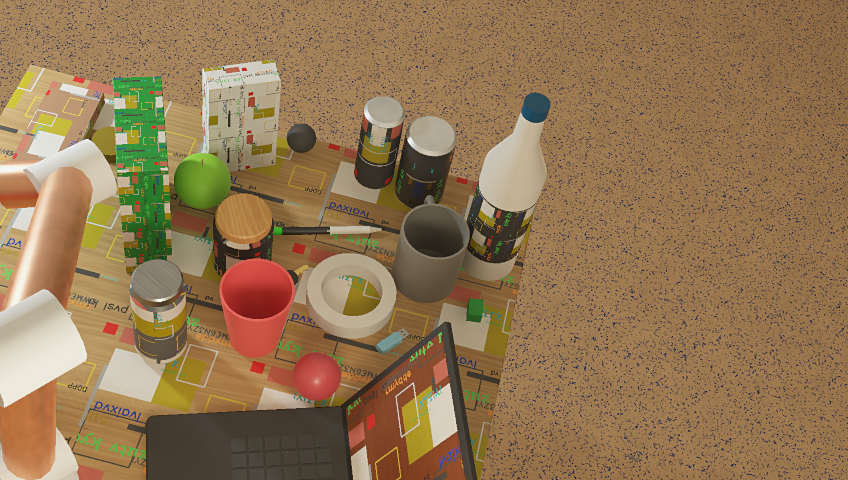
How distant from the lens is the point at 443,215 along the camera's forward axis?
4.866 ft

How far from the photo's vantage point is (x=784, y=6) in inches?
132.31

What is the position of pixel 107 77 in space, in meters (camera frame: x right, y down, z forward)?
(-0.757, -0.388, 2.839)

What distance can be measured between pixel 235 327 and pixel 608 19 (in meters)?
2.112

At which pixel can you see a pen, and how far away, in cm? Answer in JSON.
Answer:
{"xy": [325, 230], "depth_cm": 153.3}

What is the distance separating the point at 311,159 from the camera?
1.609 metres

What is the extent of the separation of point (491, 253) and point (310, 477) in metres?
0.363

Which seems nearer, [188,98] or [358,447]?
[358,447]

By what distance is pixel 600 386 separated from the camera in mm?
2542

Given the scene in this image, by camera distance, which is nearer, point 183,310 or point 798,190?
point 183,310

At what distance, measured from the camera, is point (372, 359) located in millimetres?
1443

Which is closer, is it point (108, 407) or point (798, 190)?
point (108, 407)

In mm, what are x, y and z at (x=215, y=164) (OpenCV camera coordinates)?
(-263, -95, 1500)

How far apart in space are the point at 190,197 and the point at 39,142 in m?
0.218

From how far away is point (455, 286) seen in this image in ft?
4.997

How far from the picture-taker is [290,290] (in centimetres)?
137.0

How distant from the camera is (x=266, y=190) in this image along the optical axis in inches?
61.71

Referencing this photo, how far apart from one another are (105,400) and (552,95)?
1884mm

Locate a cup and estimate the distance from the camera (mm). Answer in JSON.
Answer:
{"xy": [256, 299], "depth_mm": 1428}
